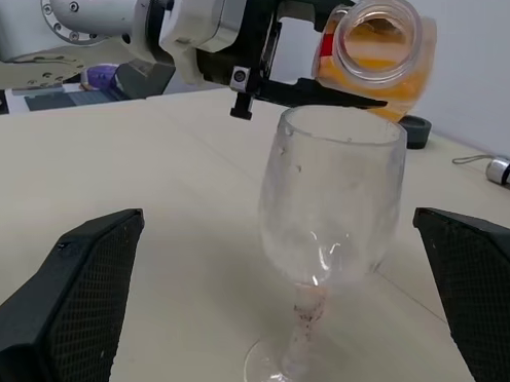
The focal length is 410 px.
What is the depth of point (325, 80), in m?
0.216
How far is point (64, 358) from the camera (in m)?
0.061
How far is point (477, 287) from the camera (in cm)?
7.8
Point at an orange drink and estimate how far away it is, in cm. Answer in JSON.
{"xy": [375, 60], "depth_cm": 20.3}
